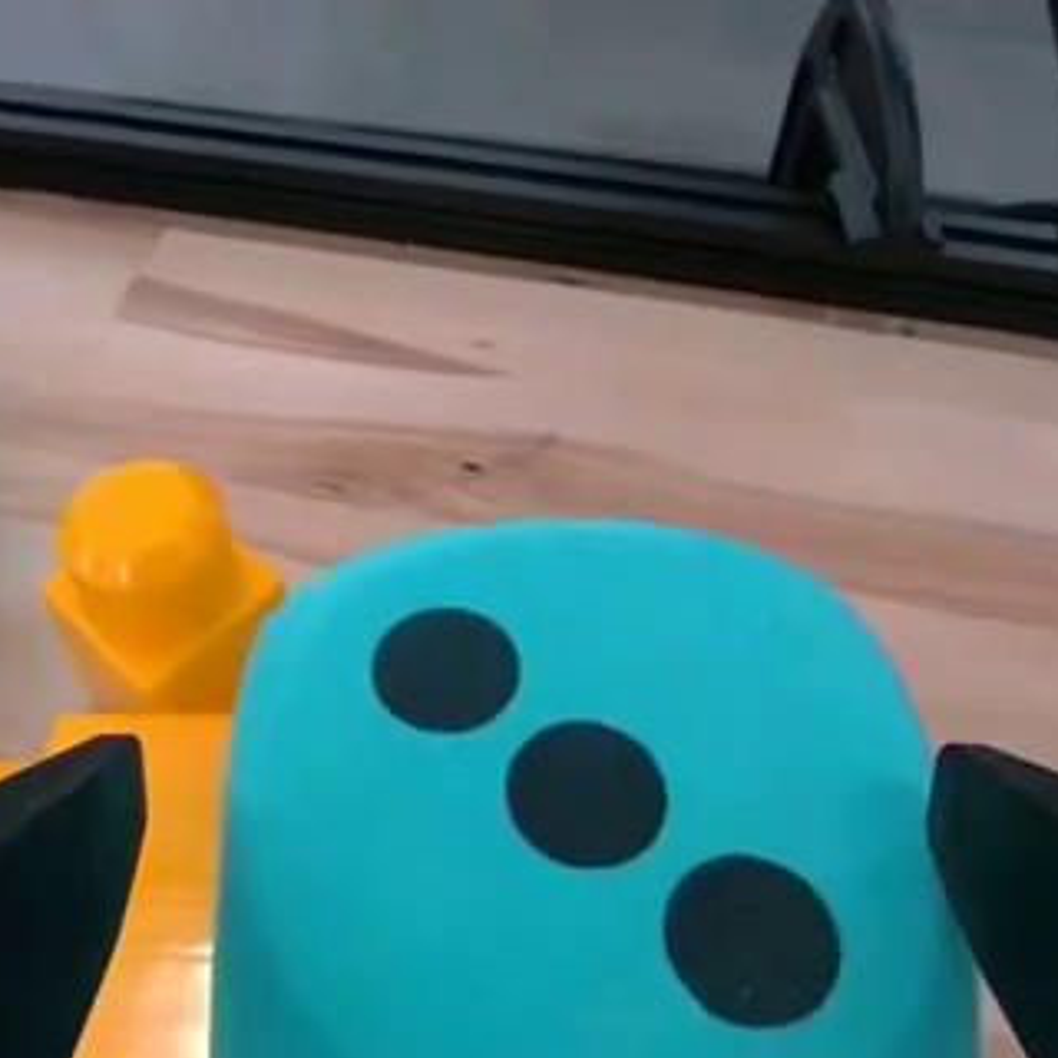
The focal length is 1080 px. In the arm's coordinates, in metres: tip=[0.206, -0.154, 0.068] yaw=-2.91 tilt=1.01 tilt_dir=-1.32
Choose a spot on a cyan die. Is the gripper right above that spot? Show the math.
Cyan die: pixel (593, 864)
Spot straight below the gripper: (545, 789)
Gap right in the picture ≈ 0.004 m
Gap up in the picture ≈ -0.008 m
Picture right, in the arm's axes = (cos(yaw), sin(yaw)) = (cos(-2.91), sin(-2.91)) = (-0.973, -0.230)
Picture up, in the arm's axes = (-sin(yaw), cos(yaw)) = (0.230, -0.973)
Move = gap right × picture right + gap up × picture up = 0.004 × (-0.973, -0.230) + (-0.008) × (0.230, -0.973) = (-0.006, 0.007) m
Goal = tip + move = (0.206, -0.154) + (-0.006, 0.007) = (0.200, -0.147) m
Distance to move = √((-0.006)² + 0.007²) = 0.009 m
Lined up (within 0.02 m)? 0.009 < 0.02, so yes
